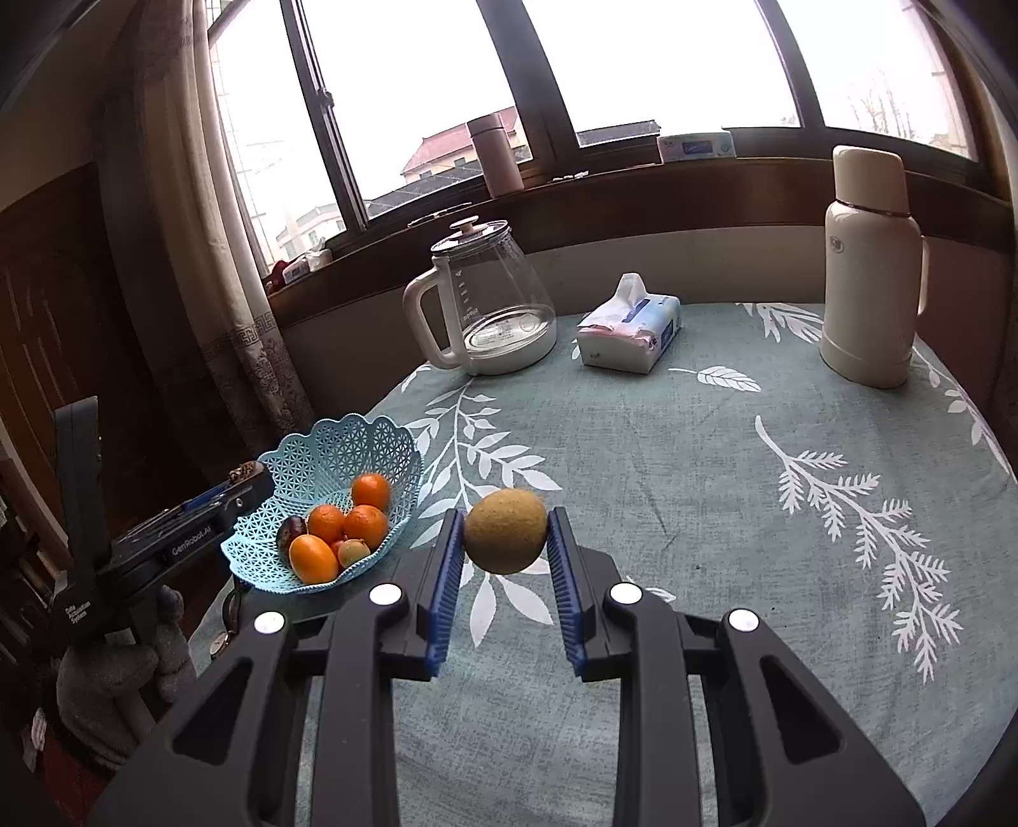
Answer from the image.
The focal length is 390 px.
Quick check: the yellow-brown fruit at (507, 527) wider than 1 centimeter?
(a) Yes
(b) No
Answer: a
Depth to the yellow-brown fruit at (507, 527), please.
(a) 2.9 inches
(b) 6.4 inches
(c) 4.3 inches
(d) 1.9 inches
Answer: c
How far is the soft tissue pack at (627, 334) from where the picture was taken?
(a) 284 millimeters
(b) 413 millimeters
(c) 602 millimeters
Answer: b
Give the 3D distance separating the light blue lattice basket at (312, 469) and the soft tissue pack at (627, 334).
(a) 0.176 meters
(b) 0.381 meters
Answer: b
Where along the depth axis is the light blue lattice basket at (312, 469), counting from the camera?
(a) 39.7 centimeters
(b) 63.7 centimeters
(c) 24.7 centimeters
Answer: a
